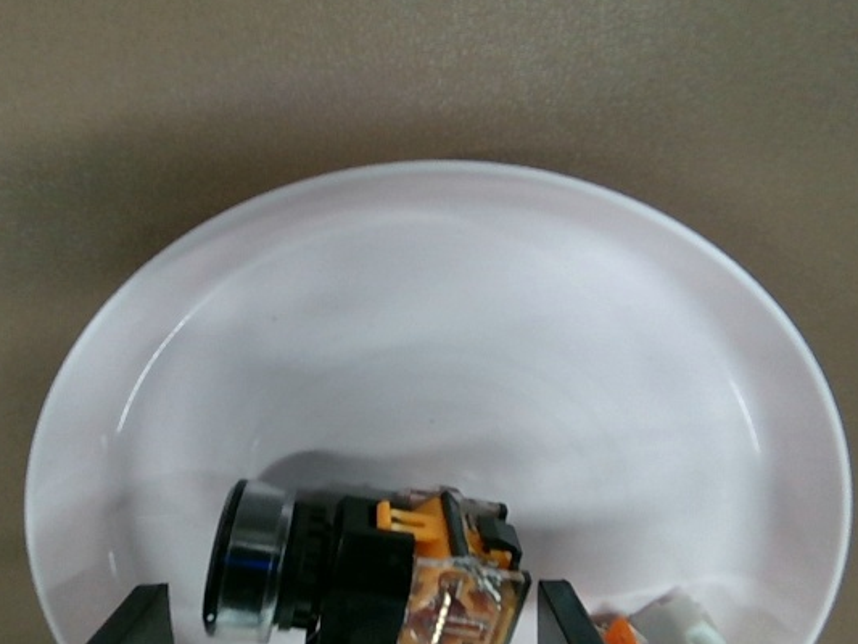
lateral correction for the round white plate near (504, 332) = right
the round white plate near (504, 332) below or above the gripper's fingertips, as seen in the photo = above
